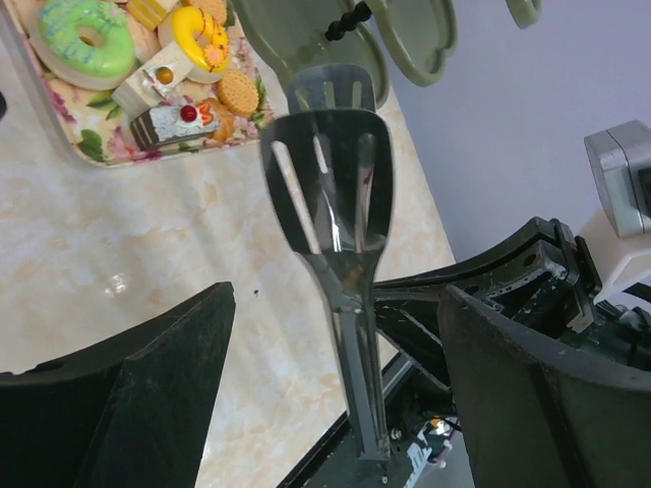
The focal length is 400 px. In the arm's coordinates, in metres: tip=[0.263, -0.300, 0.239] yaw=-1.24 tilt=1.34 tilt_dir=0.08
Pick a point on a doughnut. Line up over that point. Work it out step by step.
Doughnut: at (82, 40)
Going straight down, the gripper lands at: (119, 343)
Gap right in the picture ≈ -0.079 m
Gap up in the picture ≈ 0.209 m
Picture right, in the arm's axes = (cos(yaw), sin(yaw)) = (cos(-1.24), sin(-1.24)) = (0.325, -0.946)
Picture up, in the arm's axes = (-sin(yaw), cos(yaw)) = (0.946, 0.325)
Move = gap right · picture right + gap up · picture up = -0.079 · (0.325, -0.946) + 0.209 · (0.946, 0.325) = (0.172, 0.143) m
Target = tip + move = (0.263, -0.300) + (0.172, 0.143) = (0.435, -0.157) m
Length of the move = √(0.172² + 0.143²) = 0.224 m
Lined up before moving (within 0.02 m)? 0.224 ≥ 0.02, so no
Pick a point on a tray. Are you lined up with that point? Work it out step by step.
Tray: at (96, 131)
Going straight down, the gripper lands at: (119, 343)
Gap right in the picture ≈ -0.051 m
Gap up in the picture ≈ 0.158 m
Picture right, in the arm's axes = (cos(yaw), sin(yaw)) = (cos(-1.24), sin(-1.24)) = (0.325, -0.946)
Picture up, in the arm's axes = (-sin(yaw), cos(yaw)) = (0.946, 0.325)
Move = gap right · picture right + gap up · picture up = -0.051 · (0.325, -0.946) + 0.158 · (0.946, 0.325) = (0.133, 0.100) m
Target = tip + move = (0.263, -0.300) + (0.133, 0.100) = (0.396, -0.200) m
Length of the move = √(0.133² + 0.100²) = 0.166 m
Lined up (within 0.02 m)? 0.166 ≥ 0.02, so no
